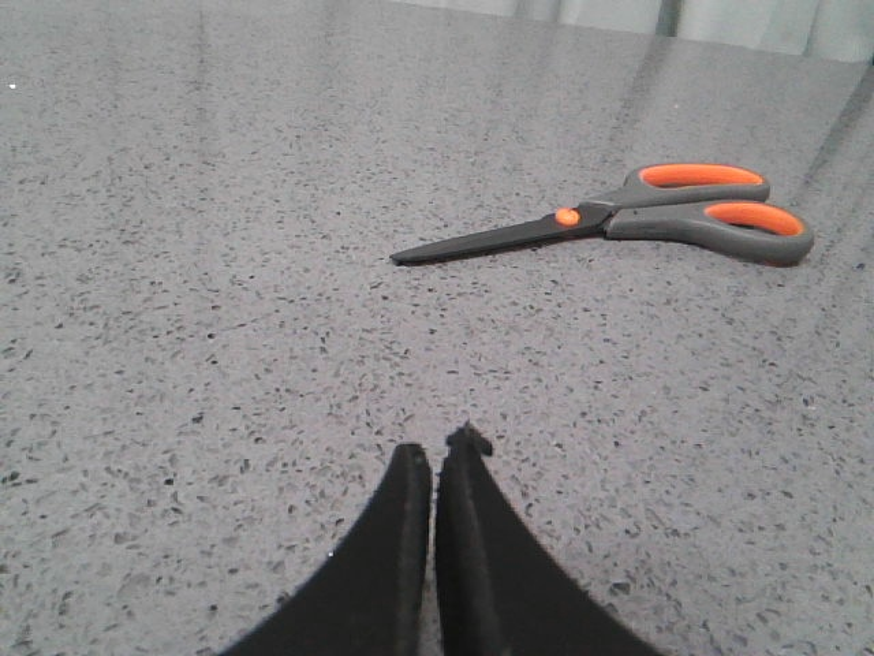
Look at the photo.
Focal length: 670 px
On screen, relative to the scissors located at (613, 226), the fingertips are lower.
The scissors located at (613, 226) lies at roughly 28.7 centimetres from the camera.
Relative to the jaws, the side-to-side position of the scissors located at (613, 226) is 7.8 centimetres right.
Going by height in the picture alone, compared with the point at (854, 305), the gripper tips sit lower.
